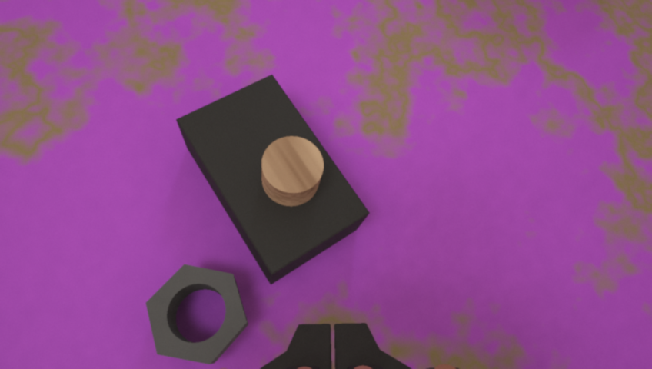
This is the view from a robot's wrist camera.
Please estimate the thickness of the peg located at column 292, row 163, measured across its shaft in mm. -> 22
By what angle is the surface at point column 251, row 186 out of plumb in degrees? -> 90
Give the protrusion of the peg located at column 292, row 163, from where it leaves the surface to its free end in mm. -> 15
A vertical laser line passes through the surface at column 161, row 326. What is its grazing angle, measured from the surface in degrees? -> 90
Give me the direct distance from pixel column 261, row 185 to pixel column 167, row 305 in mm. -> 55
